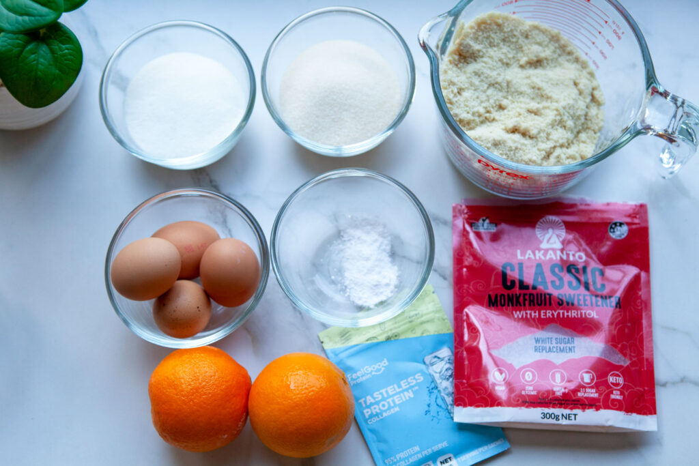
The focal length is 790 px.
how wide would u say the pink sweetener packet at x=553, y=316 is My estimate is 15.4 cm.
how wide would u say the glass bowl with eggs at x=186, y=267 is My estimate is 11.8 cm.
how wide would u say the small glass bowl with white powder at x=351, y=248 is My estimate is 12.8 cm.
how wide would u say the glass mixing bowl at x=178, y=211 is My estimate is 12.6 cm.
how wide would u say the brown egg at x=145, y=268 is My estimate is 4.1 cm.
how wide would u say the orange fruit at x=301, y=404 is My estimate is 7.5 cm.
